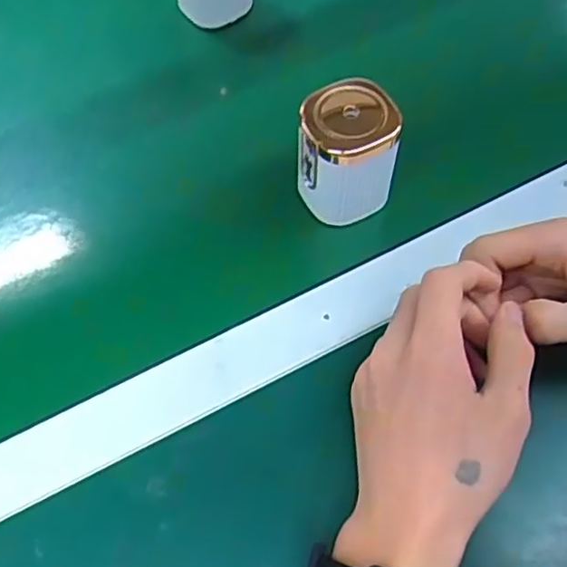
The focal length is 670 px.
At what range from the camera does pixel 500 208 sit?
447 mm

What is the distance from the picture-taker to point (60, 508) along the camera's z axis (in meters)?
0.348

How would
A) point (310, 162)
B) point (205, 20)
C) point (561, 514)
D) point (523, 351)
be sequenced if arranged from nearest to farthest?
point (523, 351), point (561, 514), point (310, 162), point (205, 20)

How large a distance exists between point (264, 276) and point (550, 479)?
285 millimetres

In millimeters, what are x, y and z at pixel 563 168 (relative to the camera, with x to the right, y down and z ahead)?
(186, -77, 460)

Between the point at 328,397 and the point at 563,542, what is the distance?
0.145 meters

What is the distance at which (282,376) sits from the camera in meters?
0.389

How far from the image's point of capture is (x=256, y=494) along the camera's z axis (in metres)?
0.352

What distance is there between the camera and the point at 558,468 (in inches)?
14.80

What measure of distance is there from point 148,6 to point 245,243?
0.213 m

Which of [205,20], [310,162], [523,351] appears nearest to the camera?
[523,351]

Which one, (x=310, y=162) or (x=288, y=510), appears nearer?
(x=288, y=510)

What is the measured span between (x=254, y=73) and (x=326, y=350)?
0.270 m

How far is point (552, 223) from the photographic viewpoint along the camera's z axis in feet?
1.196

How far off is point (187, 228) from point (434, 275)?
0.839 feet

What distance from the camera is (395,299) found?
1.350 feet

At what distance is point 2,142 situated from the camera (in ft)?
1.611

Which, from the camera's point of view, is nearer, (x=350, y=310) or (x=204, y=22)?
(x=350, y=310)

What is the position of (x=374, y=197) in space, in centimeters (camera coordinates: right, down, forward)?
(5.8, -5.5, 43.8)

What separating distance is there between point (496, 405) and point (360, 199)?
0.554ft

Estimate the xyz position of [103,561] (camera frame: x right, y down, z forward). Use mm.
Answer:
(-93, 143, 335)

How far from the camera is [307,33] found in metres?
0.524

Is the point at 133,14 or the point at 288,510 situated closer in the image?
the point at 288,510
